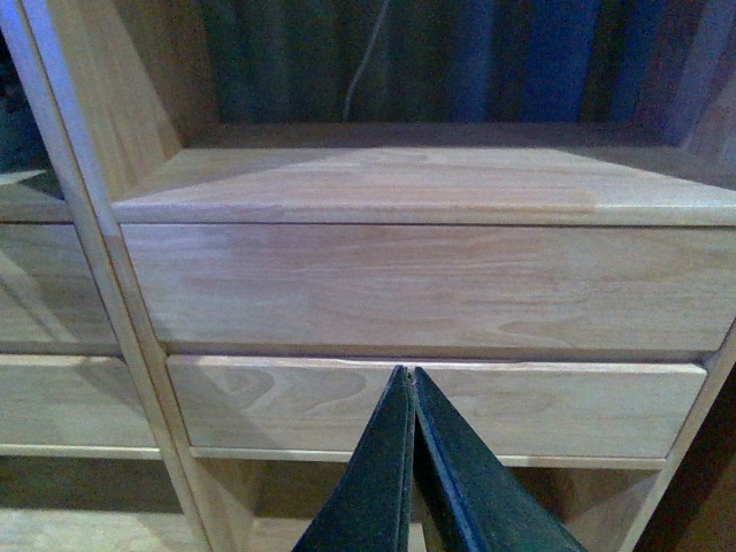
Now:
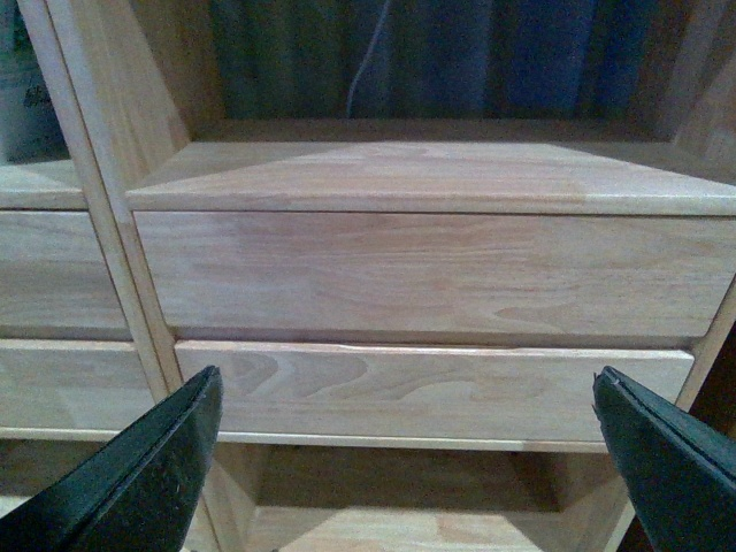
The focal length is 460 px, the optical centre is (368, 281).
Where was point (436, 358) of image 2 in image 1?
[438, 373]
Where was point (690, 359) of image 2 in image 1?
[702, 373]
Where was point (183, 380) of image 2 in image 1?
[176, 395]
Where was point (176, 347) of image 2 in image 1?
[168, 363]
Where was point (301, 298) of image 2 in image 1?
[297, 312]
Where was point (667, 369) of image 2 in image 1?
[678, 384]
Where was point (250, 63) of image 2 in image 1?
[245, 67]
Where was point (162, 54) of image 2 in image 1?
[151, 59]
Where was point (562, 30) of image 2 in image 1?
[566, 31]
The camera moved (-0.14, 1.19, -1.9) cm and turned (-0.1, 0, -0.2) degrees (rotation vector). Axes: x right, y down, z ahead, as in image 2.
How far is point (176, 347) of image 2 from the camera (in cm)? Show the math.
Same point in image 1: (168, 363)
Lens distortion: small
Without the rotation = (168, 363) rotated by (0.1, 0, 0.2) degrees = (168, 361)
Shift in y = 361 − 347 = 14 px
Pixels from centre = 361 − 281 = 80 px
Depth = (focal length × move down − pixels from centre × move ahead) ÷ shift = (460 × 1.19 − 80 × (-1.9)) ÷ 14 = (547.4 − (-152)) ÷ 14 = 699.4 ÷ 14 = 50.0 cm
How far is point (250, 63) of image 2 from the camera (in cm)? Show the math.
Same point in image 1: (245, 67)
Lens distortion: small
Without the rotation = (245, 67) rotated by (0.1, 0, 0.2) degrees = (246, 66)
Shift in x = 246 − 250 = -4 px, too small to triangulate
Depth by eye ≈ 70.9 cm
